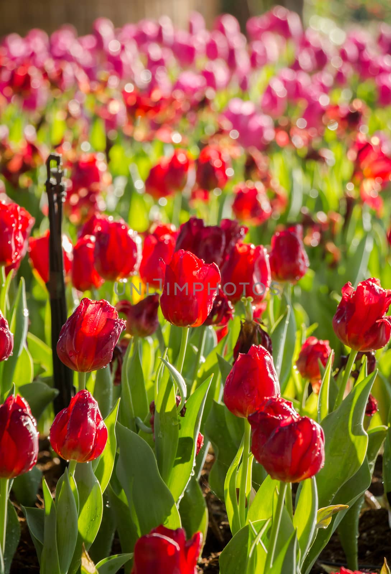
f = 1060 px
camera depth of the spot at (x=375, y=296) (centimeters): 90.1
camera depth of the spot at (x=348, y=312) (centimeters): 91.6
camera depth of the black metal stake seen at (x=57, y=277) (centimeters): 110.5
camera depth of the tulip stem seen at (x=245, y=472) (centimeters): 91.2
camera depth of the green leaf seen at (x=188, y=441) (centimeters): 96.1
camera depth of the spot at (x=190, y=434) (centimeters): 95.9
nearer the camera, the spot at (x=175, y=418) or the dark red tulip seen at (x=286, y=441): dark red tulip seen at (x=286, y=441)
